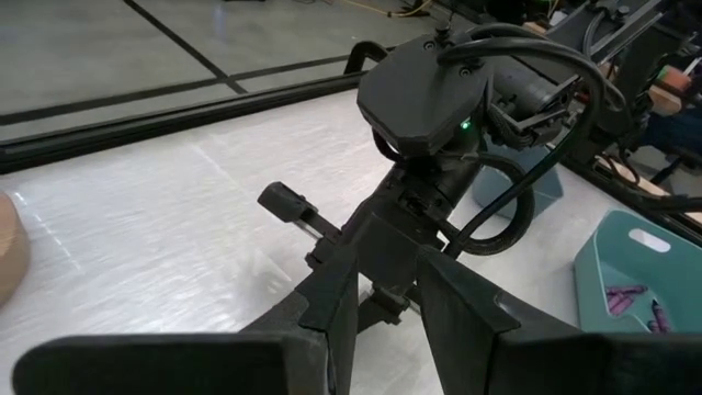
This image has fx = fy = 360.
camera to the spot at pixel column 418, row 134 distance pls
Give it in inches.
around 6.7 in
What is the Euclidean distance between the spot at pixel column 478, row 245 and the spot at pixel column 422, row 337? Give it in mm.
around 125 mm
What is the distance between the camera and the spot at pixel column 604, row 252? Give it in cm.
around 46.5 cm
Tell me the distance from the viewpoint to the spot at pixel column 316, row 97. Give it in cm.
around 58.3 cm
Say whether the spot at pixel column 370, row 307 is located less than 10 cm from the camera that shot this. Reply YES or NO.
NO
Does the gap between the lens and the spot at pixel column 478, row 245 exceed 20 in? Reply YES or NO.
NO
